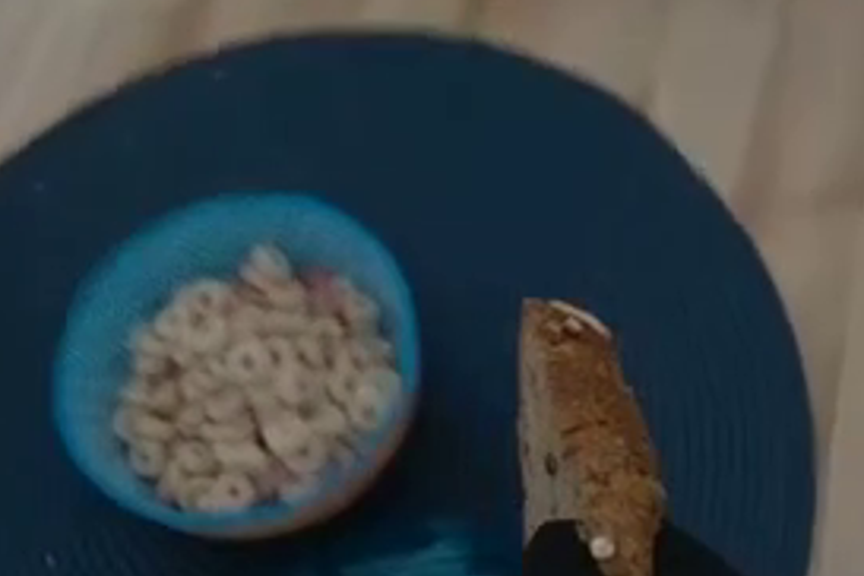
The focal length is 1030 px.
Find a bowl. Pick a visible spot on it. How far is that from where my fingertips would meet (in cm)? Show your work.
Where the fingertips would meet: pixel (623, 574), depth ≈ 11.0 cm
Bowl: pixel (194, 245), depth ≈ 36.6 cm
Ahead = object depth − fingertip depth = 36.6 − 11.0 = 25.6 cm
Right of the fingertips ≈ -12.9 cm
Down from the fingertips ≈ -7.3 cm
Straight-line distance = √(ahead² + right² + down²) = √(25.6² + (-12.9)² + (-7.3)²) = 29.6 cm
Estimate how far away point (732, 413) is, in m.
0.373
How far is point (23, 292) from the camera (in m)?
0.419
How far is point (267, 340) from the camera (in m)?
0.350
